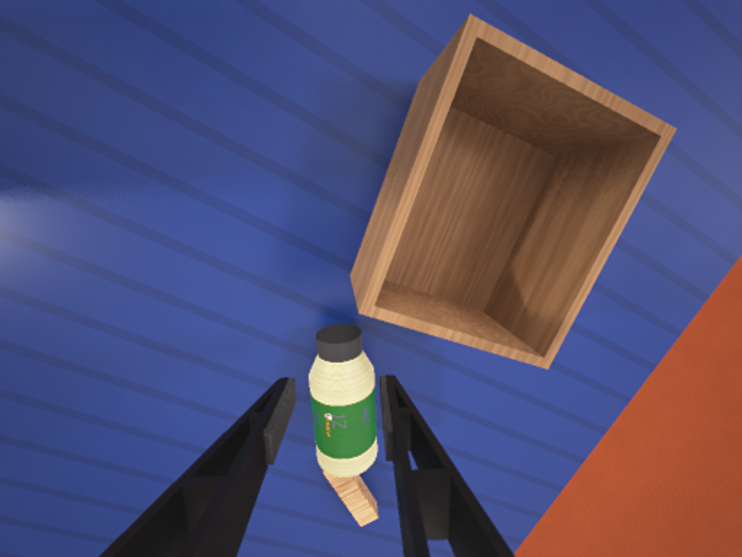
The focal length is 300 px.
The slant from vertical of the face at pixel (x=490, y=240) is 90°.
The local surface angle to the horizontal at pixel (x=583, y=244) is 90°.
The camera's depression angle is 73°.
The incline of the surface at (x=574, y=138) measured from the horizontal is 90°.
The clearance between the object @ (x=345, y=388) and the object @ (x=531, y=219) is 2.8 cm.
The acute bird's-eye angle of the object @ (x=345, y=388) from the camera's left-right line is 88°.
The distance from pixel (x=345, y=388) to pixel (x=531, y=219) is 16.9 cm.
